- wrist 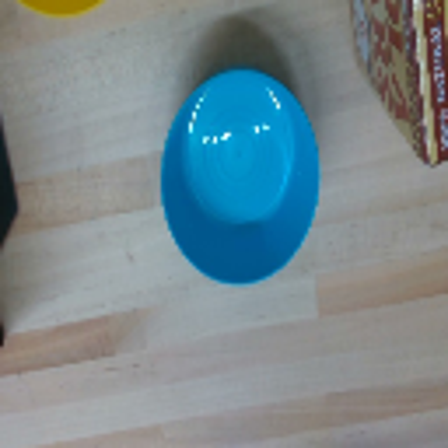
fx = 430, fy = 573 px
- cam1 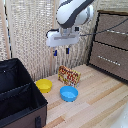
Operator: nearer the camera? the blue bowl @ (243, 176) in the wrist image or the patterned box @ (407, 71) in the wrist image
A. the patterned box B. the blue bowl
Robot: A
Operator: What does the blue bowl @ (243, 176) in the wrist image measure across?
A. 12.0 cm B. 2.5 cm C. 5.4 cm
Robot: A
